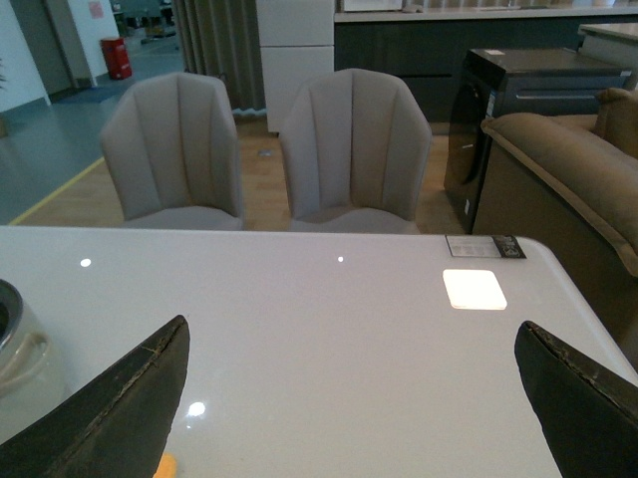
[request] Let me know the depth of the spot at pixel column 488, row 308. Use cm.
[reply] roughly 63.4 cm
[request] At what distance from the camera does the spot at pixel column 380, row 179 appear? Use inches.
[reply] roughly 50.1 in
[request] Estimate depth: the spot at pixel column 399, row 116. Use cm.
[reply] roughly 114.7 cm
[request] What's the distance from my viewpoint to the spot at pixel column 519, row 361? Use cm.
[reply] roughly 10.0 cm
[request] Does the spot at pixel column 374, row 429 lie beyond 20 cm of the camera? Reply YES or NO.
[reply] YES
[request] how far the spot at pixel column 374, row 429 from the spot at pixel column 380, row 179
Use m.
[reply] roughly 0.927 m
